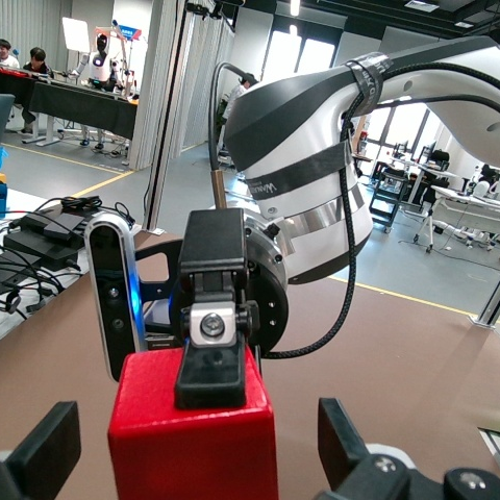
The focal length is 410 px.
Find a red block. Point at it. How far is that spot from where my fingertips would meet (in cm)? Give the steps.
Where the fingertips would meet: pixel (200, 407), depth ≈ 16.4 cm
Red block: pixel (173, 453), depth ≈ 13.6 cm
Ahead = object depth - fingertip depth = 13.6 - 16.4 = -2.8 cm
Right of the fingertips ≈ -0.8 cm
Down from the fingertips ≈ 0.5 cm
Total distance = √(ahead² + right² + down²) = √((-2.8)² + (-0.8)² + 0.5²) = 3.0 cm
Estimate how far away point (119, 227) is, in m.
0.282
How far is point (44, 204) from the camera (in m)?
1.325
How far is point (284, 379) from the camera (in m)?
0.838
